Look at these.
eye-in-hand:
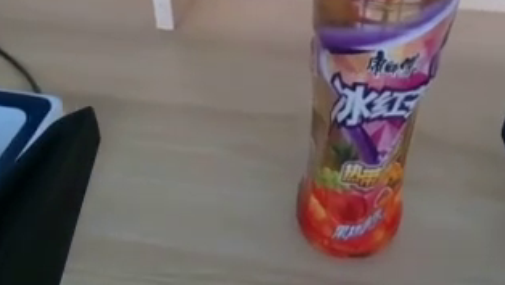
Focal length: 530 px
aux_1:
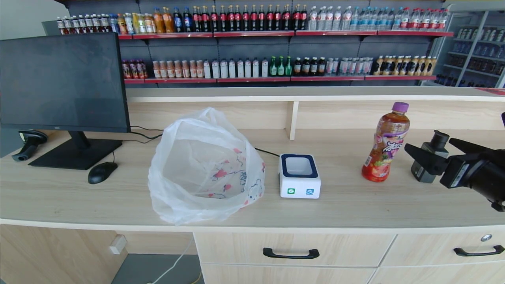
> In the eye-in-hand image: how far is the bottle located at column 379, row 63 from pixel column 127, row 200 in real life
about 210mm
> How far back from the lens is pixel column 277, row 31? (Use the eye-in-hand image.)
about 528mm
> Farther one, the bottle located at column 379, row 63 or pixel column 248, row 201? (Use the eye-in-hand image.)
pixel column 248, row 201
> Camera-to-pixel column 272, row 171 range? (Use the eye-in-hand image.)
about 377mm
